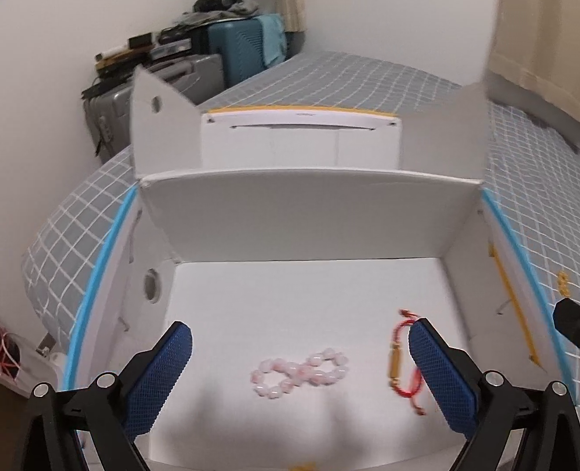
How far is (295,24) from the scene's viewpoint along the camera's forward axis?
0.911 meters

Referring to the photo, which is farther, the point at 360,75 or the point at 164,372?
the point at 360,75

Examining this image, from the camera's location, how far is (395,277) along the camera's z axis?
28.7cm

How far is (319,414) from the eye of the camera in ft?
0.631

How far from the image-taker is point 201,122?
1.353 ft

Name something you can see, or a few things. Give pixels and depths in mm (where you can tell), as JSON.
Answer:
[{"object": "open white cardboard box", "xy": [310, 209], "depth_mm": 245}, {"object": "red cord bracelet", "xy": [403, 364]}, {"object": "pink bead bracelet", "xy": [299, 373]}]

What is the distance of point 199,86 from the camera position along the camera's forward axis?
750mm

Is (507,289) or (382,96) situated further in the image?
(382,96)

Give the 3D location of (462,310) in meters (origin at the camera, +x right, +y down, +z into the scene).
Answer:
(0.194, 0.082, 0.250)

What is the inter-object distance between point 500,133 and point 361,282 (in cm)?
84.0

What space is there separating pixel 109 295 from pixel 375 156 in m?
0.428

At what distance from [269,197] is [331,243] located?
0.287 ft

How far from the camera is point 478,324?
21.8 cm

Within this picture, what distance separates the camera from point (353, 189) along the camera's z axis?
230 millimetres

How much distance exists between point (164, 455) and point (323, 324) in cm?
20.3

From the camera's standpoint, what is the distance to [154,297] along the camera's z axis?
0.234 m

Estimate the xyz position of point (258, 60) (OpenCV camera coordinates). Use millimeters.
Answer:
(-130, -701, 912)
